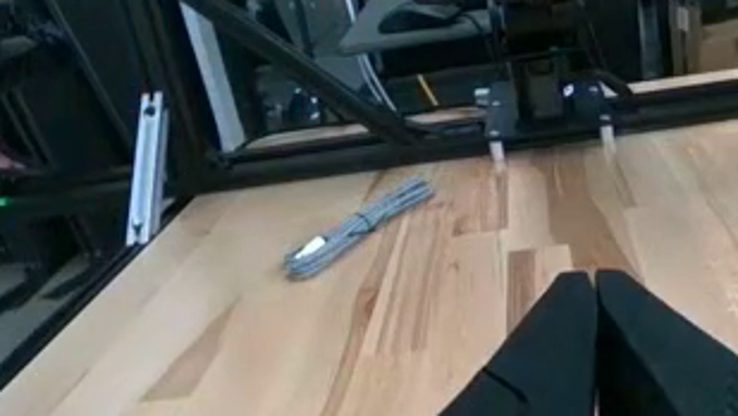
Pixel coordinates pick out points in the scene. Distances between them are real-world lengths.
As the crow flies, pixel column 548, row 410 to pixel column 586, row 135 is 67.7 cm.
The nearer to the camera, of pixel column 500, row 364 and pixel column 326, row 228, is pixel column 500, row 364.
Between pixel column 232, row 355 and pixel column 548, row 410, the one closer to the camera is pixel column 548, row 410.
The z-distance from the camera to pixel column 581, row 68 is 75.2 cm.
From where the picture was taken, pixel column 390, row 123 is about 75.7 cm away.
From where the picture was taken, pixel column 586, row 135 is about 70.9 cm away.
